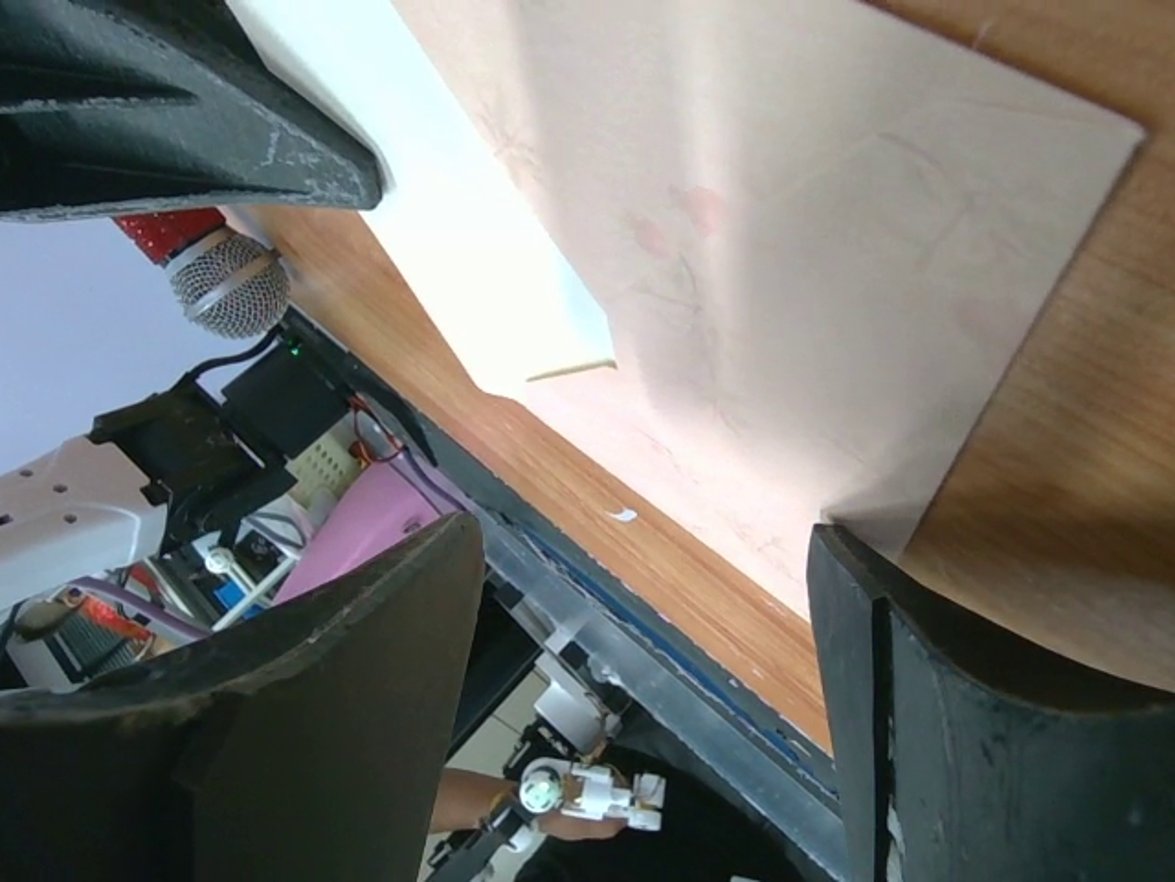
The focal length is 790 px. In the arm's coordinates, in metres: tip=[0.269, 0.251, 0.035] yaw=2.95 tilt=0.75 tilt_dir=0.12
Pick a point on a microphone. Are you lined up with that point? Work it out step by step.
Microphone: pixel (224, 271)
Going straight down, the gripper lands at: (723, 445)
Gap right in the picture ≈ -0.276 m
Gap up in the picture ≈ -0.143 m, ignoring height (the point only appears above the landing spot because of the viewpoint)
Picture right, in the arm's axes = (cos(yaw), sin(yaw)) = (cos(2.95), sin(2.95)) = (-0.982, 0.190)
Picture up, in the arm's axes = (-sin(yaw), cos(yaw)) = (-0.190, -0.982)
Move = gap right · picture right + gap up · picture up = -0.276 · (-0.982, 0.190) + (-0.143) · (-0.190, -0.982) = (0.298, 0.088) m
Target = tip + move = (0.269, 0.251) + (0.298, 0.088) = (0.567, 0.339) m
Distance to move = √(0.298² + 0.088²) = 0.311 m
Lined up (within 0.02 m)? 0.311 ≥ 0.02, so no
